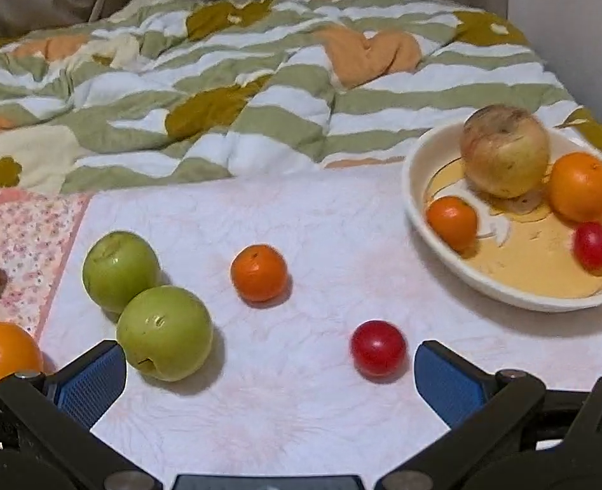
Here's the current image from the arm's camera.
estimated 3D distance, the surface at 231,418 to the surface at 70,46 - 1046 mm
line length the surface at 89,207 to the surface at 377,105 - 574 mm
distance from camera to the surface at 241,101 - 756 mm
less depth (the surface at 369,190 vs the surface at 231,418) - The surface at 231,418
